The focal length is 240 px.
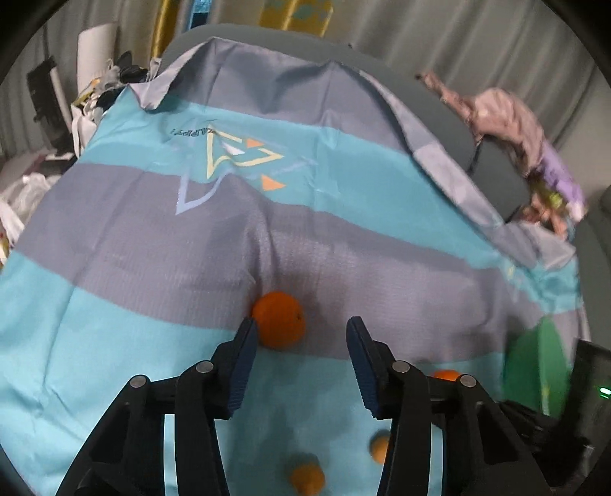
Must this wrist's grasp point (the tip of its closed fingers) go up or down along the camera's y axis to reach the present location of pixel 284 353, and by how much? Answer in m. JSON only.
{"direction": "down", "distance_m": 0.038}

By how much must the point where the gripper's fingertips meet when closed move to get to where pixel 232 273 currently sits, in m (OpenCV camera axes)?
(-0.055, -0.025, 0.045)

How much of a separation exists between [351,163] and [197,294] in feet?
1.060

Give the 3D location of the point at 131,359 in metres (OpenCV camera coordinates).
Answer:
(-0.133, 0.075, 0.133)

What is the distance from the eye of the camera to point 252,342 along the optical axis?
0.102 meters

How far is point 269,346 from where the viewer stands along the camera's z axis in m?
0.165

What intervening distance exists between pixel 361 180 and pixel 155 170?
0.299 meters

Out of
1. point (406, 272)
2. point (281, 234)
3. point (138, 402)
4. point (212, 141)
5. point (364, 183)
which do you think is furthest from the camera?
point (364, 183)

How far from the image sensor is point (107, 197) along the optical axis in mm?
196

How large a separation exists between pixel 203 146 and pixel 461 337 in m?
0.415

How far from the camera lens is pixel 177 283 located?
180 millimetres

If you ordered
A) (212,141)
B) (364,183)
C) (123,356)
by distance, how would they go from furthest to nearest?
(364,183)
(212,141)
(123,356)

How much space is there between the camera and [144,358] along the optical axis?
138 mm

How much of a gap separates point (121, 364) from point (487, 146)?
0.768 meters

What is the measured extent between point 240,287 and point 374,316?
0.428 feet

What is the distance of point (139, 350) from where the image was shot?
0.458 feet

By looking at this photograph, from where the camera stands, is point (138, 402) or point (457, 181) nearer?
point (138, 402)

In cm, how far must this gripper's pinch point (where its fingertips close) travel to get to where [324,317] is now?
7.6

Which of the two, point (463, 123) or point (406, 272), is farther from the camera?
point (463, 123)

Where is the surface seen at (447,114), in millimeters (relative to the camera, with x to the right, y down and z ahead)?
(330, -338, 387)

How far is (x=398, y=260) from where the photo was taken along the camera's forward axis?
23.5 centimetres

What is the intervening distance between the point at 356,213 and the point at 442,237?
0.162 meters

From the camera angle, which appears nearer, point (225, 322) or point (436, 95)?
point (225, 322)

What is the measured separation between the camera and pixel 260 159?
30.7 cm

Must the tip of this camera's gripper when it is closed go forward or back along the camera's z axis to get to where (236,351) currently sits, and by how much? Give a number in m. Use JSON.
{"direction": "back", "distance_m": 0.046}

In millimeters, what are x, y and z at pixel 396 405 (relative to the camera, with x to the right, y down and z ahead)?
(30, 47, 62)

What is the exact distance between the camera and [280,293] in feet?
0.568
